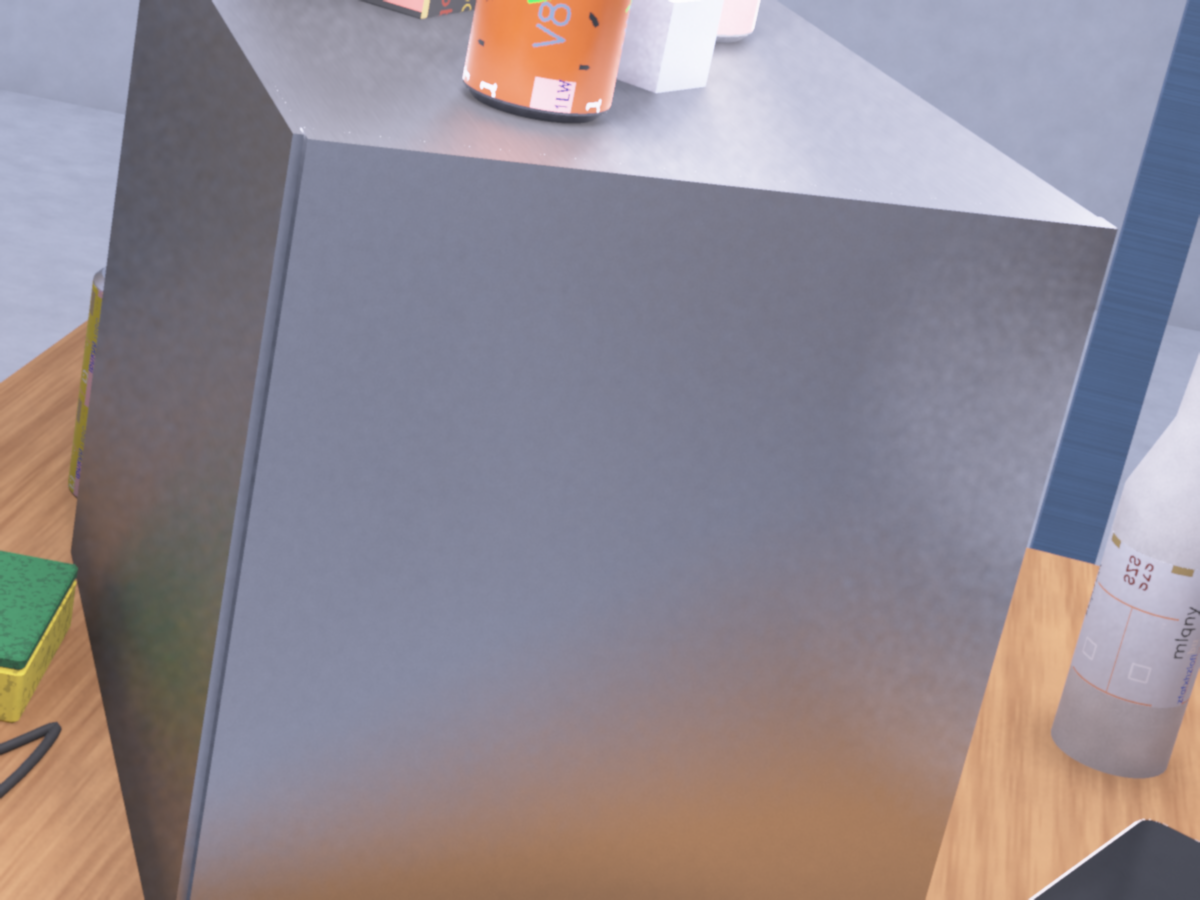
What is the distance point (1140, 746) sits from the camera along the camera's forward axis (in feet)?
3.811

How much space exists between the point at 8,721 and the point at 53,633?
0.058m

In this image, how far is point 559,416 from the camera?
31.62 inches

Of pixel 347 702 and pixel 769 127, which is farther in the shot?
pixel 769 127

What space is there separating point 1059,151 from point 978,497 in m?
3.643

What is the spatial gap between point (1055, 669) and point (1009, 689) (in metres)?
0.047

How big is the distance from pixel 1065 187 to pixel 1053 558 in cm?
310.7

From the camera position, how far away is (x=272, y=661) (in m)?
0.809

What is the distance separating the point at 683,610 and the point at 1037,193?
0.200 m

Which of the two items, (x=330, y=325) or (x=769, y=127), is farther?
(x=769, y=127)

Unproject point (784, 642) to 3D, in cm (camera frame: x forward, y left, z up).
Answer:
(86.8, -6.8, -7.1)

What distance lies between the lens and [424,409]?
2.583 feet

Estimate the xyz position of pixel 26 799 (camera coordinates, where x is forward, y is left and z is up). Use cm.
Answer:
(95.6, 23.2, -14.1)

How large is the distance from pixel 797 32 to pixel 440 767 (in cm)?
40.1

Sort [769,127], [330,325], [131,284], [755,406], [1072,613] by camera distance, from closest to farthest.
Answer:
[330,325] < [755,406] < [769,127] < [131,284] < [1072,613]

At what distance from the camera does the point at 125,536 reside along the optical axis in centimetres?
100.8

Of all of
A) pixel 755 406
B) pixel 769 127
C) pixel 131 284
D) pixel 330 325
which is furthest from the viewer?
pixel 131 284

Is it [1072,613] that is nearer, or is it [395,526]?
[395,526]

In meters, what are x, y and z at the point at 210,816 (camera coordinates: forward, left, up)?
(0.827, 0.136, -0.128)

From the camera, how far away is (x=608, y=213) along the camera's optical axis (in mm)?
778

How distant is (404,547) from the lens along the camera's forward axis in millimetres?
806

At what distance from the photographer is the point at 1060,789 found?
3.746 feet

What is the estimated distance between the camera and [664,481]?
82.6cm
